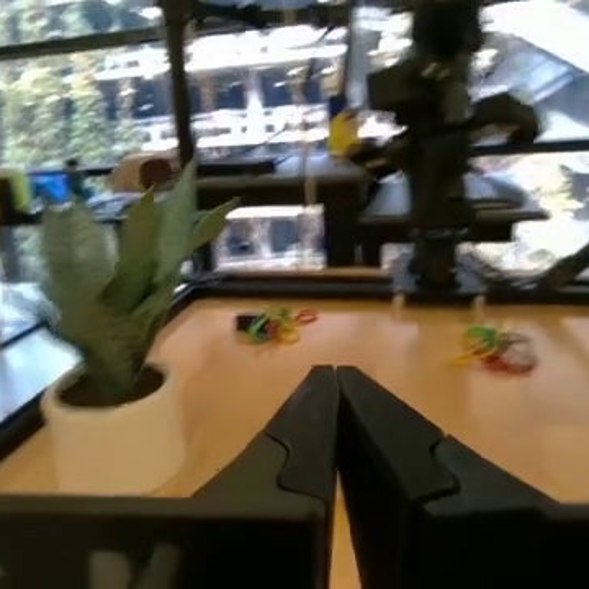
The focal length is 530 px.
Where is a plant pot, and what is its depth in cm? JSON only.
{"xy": [116, 444], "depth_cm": 37.1}
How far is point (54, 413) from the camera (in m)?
0.37
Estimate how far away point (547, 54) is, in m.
2.54
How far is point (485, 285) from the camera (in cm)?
72.9
